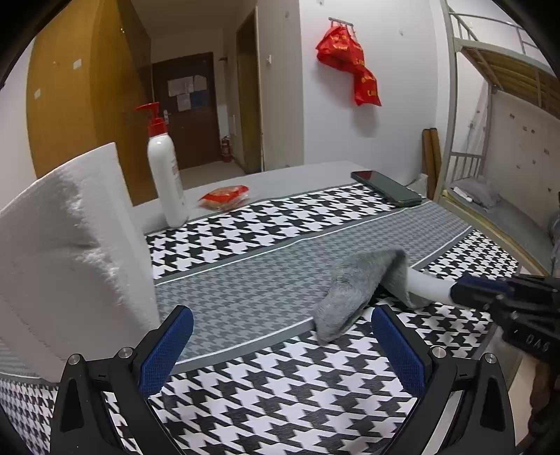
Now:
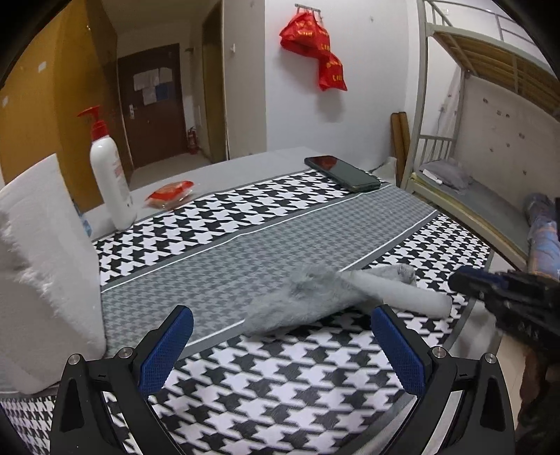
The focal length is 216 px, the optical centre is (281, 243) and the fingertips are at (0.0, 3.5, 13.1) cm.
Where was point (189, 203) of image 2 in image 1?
[245, 207]
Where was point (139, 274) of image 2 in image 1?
[199, 271]
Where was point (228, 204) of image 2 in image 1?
[285, 211]
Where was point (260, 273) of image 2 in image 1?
[325, 275]
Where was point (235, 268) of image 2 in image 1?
[300, 270]
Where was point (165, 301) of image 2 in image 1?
[231, 297]
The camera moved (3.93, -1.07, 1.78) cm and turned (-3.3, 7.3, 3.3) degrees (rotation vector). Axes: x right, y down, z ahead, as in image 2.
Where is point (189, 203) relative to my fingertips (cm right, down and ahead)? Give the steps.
In image 1: (245, 207)
Lens distortion: too large to triangulate
Depth by eye ~ 31.8 cm
Right of the camera ~ -14.7 cm
Down from the camera ~ -6.4 cm
From the fingertips = (right, down, depth) - fingertips = (-14.7, -6.4, 31.8) - (0.0, 3.5, 13.1) = (-14.7, -9.9, 18.7) cm
Between the fingers? no
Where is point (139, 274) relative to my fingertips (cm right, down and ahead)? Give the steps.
In image 1: (199, 271)
Lens distortion: too large to triangulate
Depth by eye ~ 20.5 cm
Right of the camera ~ -16.1 cm
Down from the camera ~ 3.5 cm
From the fingertips = (right, down, depth) - fingertips = (-16.1, 3.5, 20.5) - (0.0, 3.5, 13.1) = (-16.1, 0.0, 7.4) cm
Between the fingers? no
